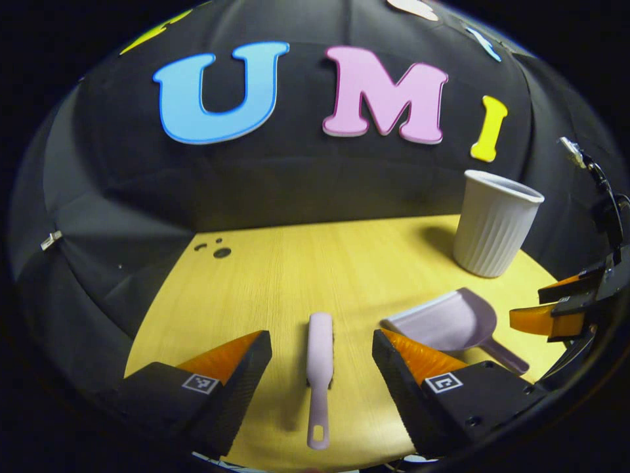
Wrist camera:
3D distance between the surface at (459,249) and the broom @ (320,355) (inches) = 17.9
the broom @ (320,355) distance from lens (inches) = 9.0
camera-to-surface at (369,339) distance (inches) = 11.8
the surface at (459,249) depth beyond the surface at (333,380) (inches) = 8.7
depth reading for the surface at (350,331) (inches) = 12.5
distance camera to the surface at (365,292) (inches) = 15.8
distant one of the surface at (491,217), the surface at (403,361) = surface at (491,217)
